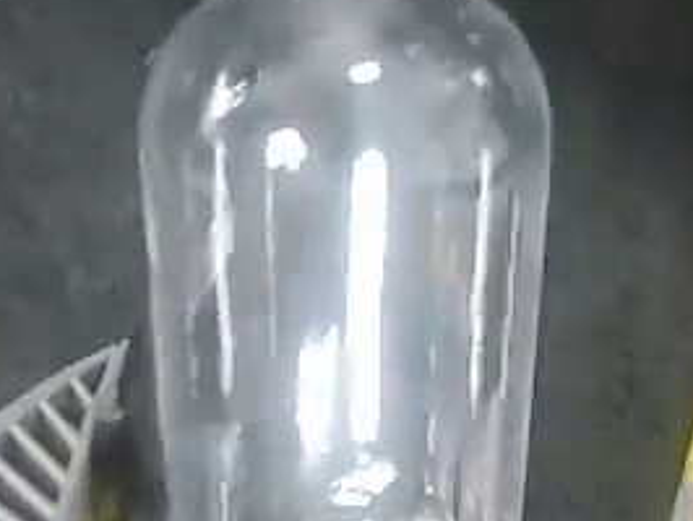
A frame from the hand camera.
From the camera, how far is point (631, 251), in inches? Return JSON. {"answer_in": 6.0}
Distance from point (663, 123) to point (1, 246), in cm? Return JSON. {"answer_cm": 8.9}
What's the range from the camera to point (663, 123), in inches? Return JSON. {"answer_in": 5.7}
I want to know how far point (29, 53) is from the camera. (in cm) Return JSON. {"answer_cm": 15.2}
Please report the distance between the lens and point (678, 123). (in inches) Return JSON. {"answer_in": 5.7}
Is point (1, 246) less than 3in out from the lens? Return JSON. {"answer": false}
